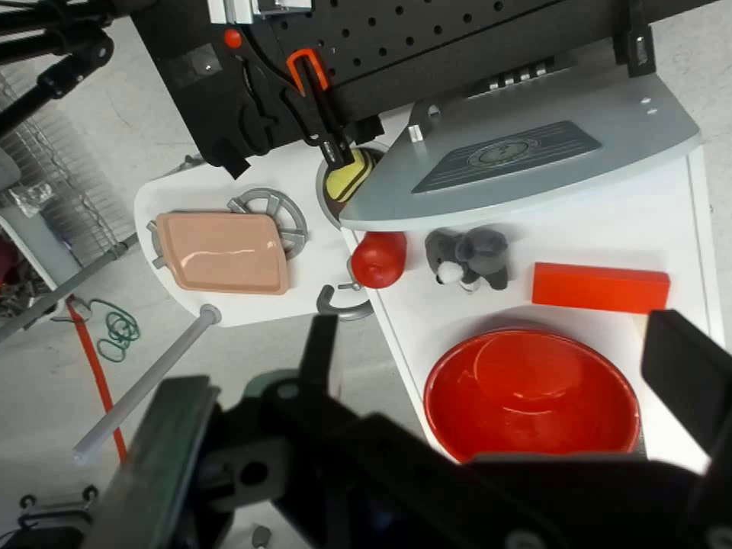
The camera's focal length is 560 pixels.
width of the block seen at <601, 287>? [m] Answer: About 0.031 metres.
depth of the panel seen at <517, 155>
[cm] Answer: About 40.8 centimetres.
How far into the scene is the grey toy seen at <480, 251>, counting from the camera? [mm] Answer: About 386 millimetres.
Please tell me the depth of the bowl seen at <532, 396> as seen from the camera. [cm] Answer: About 48.0 centimetres.
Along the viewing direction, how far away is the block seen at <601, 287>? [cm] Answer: About 39.9 centimetres.
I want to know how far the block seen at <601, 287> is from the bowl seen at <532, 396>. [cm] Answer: About 12.8 centimetres.
